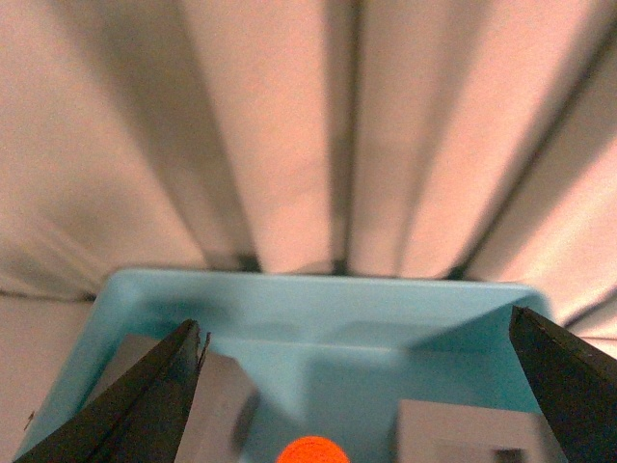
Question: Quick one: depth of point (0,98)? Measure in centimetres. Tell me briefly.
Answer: The estimated depth of point (0,98) from the camera is 18.1 centimetres.

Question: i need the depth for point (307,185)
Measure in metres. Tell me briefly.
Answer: Point (307,185) is at a depth of 0.209 metres.

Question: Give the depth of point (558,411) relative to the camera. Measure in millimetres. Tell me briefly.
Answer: The distance between the lens and point (558,411) is 84 millimetres.

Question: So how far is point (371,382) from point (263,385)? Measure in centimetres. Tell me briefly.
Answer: The straight-line distance between point (371,382) and point (263,385) is 9.1 centimetres.

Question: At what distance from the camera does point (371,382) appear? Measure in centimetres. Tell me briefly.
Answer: In camera coordinates, point (371,382) has a depth of 31.9 centimetres.

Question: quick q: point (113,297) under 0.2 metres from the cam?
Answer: No

